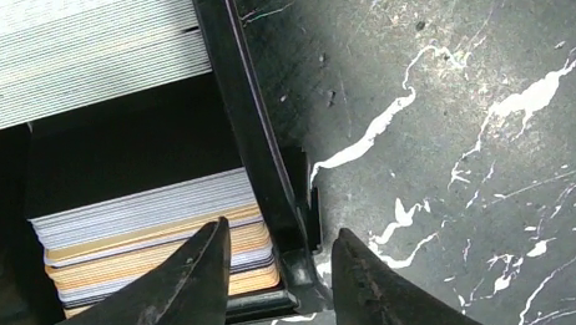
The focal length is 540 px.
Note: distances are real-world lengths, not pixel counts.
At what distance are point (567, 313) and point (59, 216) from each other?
22.2 cm

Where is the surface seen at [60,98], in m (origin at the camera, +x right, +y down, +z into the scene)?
(-0.069, -0.019, 0.164)

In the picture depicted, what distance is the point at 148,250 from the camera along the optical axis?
19.5cm

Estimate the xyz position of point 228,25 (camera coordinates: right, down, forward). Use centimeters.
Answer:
(-1.5, -3.4, 13.4)

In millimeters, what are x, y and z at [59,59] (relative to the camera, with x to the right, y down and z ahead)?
(-68, -31, 159)

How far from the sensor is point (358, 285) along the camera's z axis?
99 mm

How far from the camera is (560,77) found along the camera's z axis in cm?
21.2

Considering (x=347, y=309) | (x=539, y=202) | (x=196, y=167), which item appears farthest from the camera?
(x=539, y=202)

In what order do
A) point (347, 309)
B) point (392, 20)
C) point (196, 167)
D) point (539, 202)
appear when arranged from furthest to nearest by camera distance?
point (539, 202), point (392, 20), point (196, 167), point (347, 309)

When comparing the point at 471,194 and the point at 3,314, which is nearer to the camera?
the point at 3,314

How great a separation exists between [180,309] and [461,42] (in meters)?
0.164

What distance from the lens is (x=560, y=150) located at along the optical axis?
0.724 feet

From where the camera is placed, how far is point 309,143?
0.224m

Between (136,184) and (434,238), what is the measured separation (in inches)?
5.08

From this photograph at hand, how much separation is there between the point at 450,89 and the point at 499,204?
0.056 metres

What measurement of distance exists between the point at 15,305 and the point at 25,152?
0.186 ft

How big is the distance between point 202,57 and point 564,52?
0.142 m

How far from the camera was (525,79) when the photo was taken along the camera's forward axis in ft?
0.697

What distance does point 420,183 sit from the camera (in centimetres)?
22.8

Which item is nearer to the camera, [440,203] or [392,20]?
[392,20]

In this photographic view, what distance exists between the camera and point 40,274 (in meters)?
0.202

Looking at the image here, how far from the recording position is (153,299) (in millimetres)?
91
